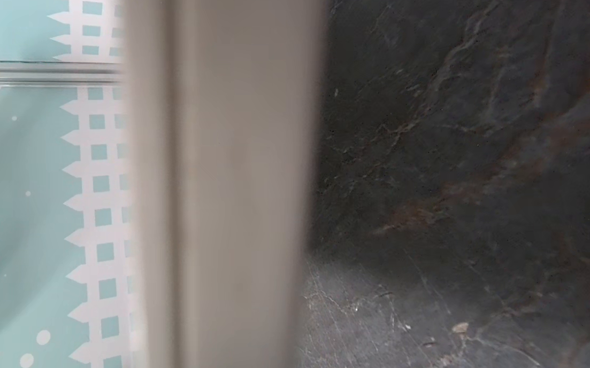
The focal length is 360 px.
Input: The surface at (537, 138) from the surface at (357, 47), distance, in cm? Number only.
Output: 8.0
Input: Is distance camera to the surface at (357, 47) smaller than 13 cm? (Y/N)
Output: N
Input: If I'm looking through this camera, how far away is the surface at (559, 94), in cm? Number only.
Output: 11.9
